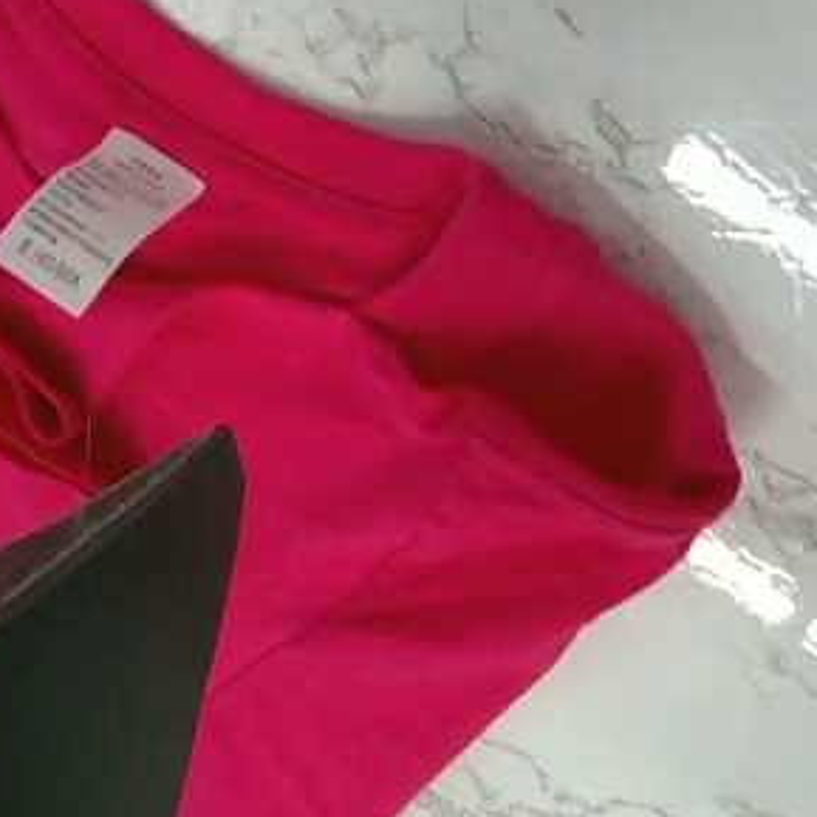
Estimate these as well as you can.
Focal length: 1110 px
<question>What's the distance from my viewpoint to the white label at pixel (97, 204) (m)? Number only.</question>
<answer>0.234</answer>
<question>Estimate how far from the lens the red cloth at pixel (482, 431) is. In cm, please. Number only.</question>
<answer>22.3</answer>
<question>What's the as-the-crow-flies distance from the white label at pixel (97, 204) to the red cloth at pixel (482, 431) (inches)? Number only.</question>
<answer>3.8</answer>
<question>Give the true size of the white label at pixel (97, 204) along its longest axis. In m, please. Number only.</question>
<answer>0.040</answer>
